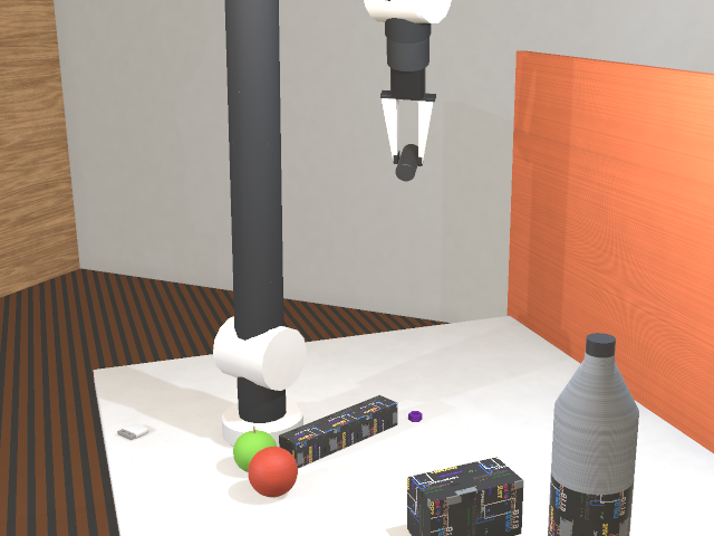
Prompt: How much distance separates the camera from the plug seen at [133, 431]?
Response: 1.45 meters.

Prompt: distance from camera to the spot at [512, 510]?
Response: 1.16 meters.

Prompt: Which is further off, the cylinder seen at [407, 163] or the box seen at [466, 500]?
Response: The cylinder.

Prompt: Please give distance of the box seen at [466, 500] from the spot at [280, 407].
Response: 0.39 meters.

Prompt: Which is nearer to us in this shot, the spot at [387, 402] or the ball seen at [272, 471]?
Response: The ball seen at [272, 471].

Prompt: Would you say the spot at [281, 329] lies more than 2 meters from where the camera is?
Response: Nope.

